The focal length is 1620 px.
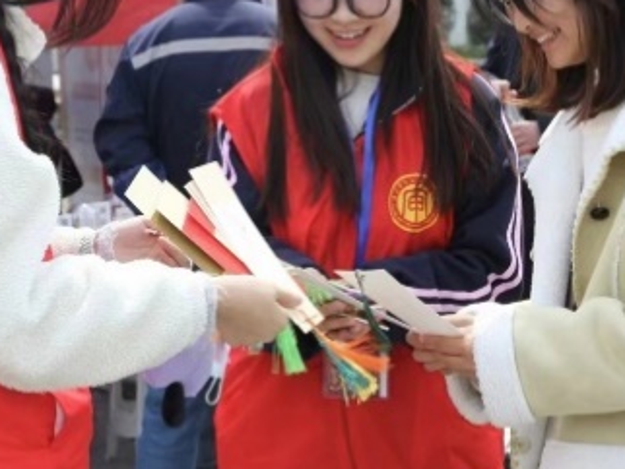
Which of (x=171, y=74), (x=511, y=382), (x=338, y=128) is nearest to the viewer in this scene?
(x=511, y=382)

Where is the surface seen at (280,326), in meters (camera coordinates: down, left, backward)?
(0.12, 0.04, -2.14)

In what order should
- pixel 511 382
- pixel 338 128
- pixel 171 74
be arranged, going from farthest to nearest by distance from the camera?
1. pixel 171 74
2. pixel 338 128
3. pixel 511 382

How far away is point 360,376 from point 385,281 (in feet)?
0.78

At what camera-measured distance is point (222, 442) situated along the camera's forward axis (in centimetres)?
271

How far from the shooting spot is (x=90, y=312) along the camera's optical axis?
190 cm

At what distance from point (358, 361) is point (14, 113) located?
756mm

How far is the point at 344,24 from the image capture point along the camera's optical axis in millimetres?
2677

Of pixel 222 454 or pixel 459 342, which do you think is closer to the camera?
pixel 459 342

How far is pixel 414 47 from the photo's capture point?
2748mm

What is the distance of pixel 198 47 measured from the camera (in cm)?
517

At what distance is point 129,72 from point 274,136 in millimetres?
2652

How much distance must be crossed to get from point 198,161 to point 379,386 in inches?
105

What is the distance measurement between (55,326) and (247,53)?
3.41 metres

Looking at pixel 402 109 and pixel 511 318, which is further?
pixel 402 109

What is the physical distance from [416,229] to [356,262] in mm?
115

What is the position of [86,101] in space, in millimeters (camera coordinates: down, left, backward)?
(-589, 1002, -7178)

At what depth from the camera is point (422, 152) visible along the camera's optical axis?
2.66 metres

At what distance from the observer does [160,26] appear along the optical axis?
5.22 m

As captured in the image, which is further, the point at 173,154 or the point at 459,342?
the point at 173,154

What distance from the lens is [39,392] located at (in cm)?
195

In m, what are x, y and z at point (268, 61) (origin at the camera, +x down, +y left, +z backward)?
(-0.30, 0.08, -2.81)

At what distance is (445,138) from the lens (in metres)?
2.67
